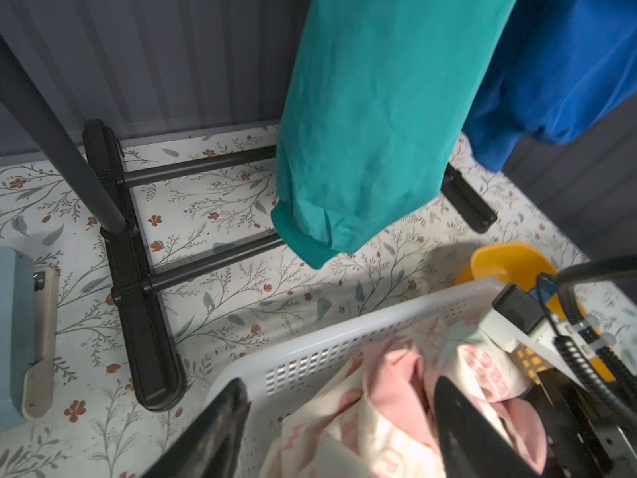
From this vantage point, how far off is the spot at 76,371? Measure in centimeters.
28.7 cm
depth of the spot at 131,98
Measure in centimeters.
43.8 cm
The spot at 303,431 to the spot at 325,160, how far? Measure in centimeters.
18.5 cm
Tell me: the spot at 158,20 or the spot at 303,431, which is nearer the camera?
the spot at 303,431
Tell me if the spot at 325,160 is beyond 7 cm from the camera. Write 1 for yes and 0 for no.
1
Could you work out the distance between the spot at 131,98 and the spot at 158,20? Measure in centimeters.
11.8 cm
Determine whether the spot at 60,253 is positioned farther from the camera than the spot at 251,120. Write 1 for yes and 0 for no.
0
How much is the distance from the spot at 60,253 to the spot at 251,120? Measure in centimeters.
37.2 cm
